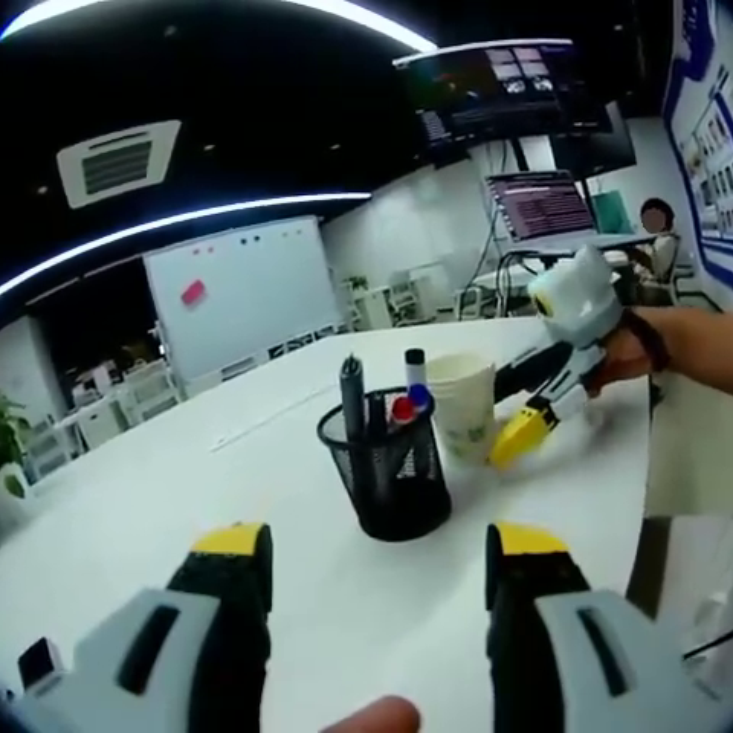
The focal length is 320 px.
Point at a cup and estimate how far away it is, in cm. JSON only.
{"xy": [463, 385], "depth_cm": 25.6}
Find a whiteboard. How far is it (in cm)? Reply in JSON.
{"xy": [266, 293], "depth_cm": 139.1}
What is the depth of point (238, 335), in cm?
131.9
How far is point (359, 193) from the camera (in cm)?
518.6
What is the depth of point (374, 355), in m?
0.823
